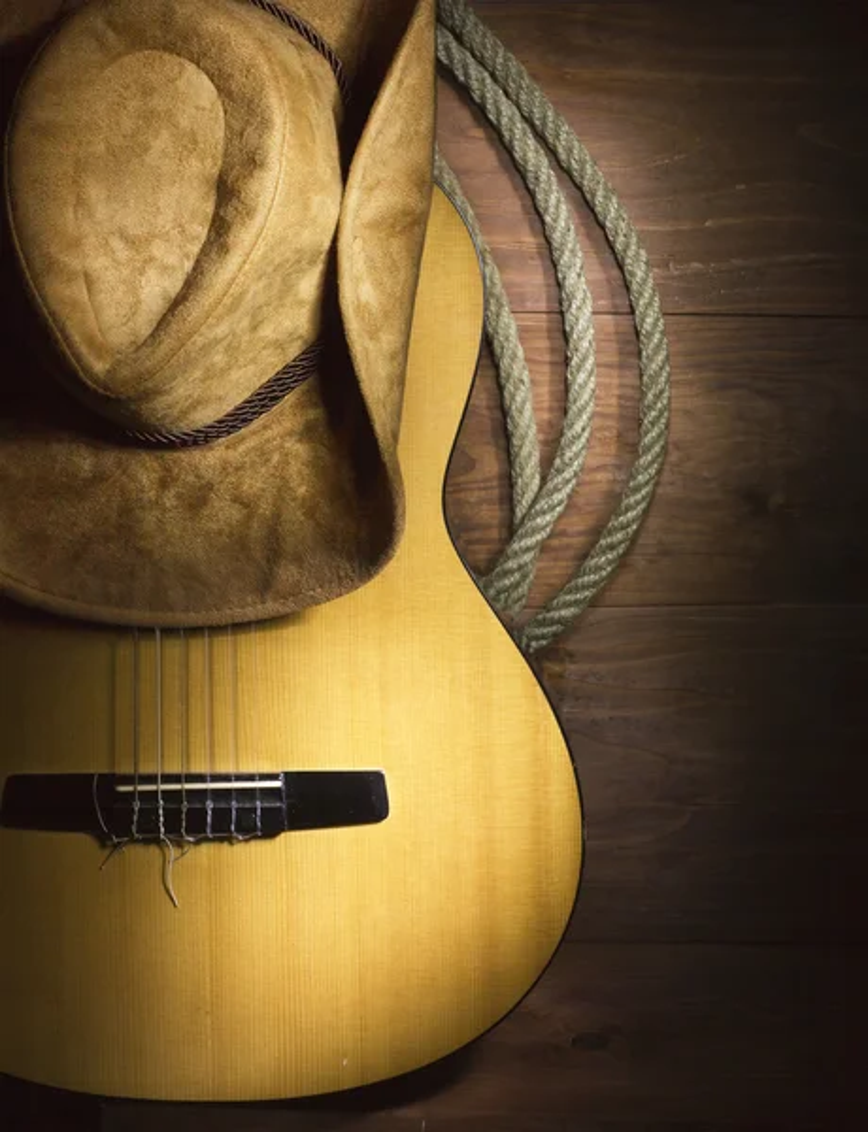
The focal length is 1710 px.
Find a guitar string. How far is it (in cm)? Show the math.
Position in the image: (134, 734)
Opposite edges: (134, 840), (136, 627)
Apparent span = sqrt((136 - 134)**2 + (840 - 627)**2) = 213 px
Actual span ~ 10.1 cm
Distance from the camera = focal length * actual span / apparent span = 1710 * 10.1 / 213 = 81.1 cm
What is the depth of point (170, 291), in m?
0.723
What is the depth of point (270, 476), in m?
0.798
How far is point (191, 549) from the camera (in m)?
0.798
